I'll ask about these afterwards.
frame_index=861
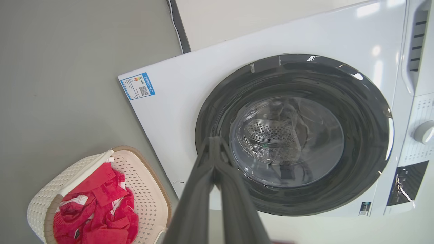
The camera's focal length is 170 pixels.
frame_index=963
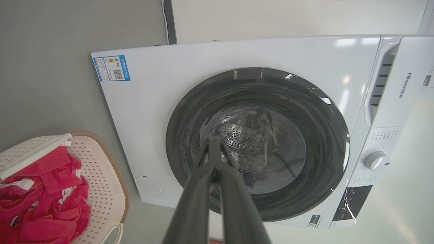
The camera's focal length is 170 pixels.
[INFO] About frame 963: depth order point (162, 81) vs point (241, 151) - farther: Point (241, 151)
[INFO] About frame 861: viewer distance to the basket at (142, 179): 43 cm
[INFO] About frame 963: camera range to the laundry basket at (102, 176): 39 cm
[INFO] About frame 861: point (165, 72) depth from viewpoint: 43 cm
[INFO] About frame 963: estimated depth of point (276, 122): 43 cm
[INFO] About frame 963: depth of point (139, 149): 52 cm
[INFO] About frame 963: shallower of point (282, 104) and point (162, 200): Point (282, 104)
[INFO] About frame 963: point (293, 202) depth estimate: 47 cm
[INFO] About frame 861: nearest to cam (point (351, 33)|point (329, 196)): Point (351, 33)
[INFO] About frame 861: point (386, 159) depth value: 37 cm
